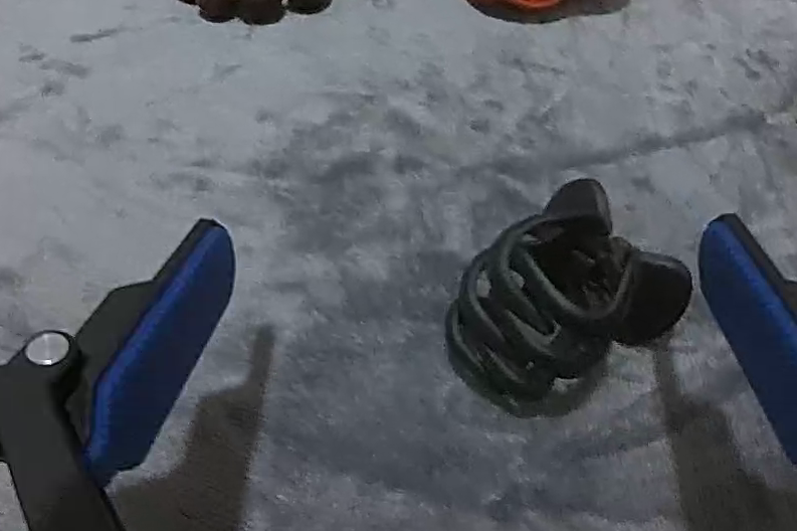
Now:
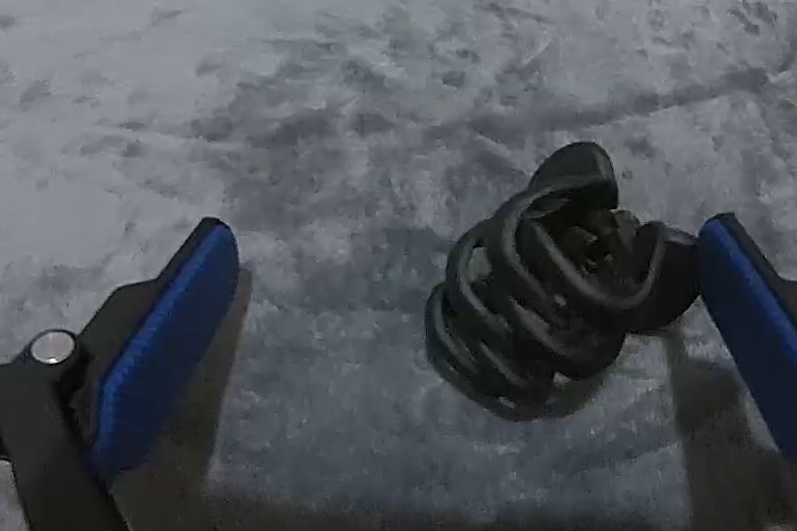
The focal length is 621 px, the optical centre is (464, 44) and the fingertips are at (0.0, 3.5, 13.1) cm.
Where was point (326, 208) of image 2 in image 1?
[368, 235]
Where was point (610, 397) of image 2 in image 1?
[607, 399]
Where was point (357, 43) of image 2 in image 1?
[396, 95]
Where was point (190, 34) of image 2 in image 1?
[249, 86]
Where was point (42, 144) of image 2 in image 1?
[119, 179]
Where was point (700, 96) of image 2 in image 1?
[700, 137]
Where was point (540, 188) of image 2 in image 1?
[536, 219]
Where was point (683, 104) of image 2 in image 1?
[684, 144]
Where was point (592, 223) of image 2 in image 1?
[590, 249]
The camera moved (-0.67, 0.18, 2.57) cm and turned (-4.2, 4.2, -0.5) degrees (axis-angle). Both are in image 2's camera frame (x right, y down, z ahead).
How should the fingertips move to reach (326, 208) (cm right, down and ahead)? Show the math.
Same point in image 1: (368, 235)
Lens distortion: too large to triangulate
Depth by eye ≈ 14.1 cm
Right of the camera ≈ -3.3 cm
Down from the camera ≈ 3.9 cm
Offset = (right, down, depth) - fingertips = (-3.3, 3.9, 14.1) - (0.0, 3.5, 13.1) = (-3.3, 0.4, 1.0) cm
Would the fingertips close on that exact spot? maybe
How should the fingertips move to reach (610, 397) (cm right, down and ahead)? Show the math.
Same point in image 1: (607, 399)
Lens distortion: large, but it mostly cancels out here
Without the rotation = (607, 399) rotated by (4.2, -4.2, 0.5) degrees = (553, 338)
Parallax in y = 338 - 397 = -59 px
Pixels from centre = 338 - 44 = 294 px
Depth = (focal length * move down - pixels from centre * move ahead) / parallax = (621 * 0.18 - 294 * 2.57) / (-59) = (111.78 - 755.58) / (-59) = -643.8 / (-59) = 10.9 cm
Right of the camera ≈ 3.0 cm
Down from the camera ≈ 7.2 cm
Offset = (right, down, depth) - fingertips = (3.0, 7.2, 10.9) - (0.0, 3.5, 13.1) = (3.0, 3.7, -2.2) cm
Would the fingertips close on that exact spot? no
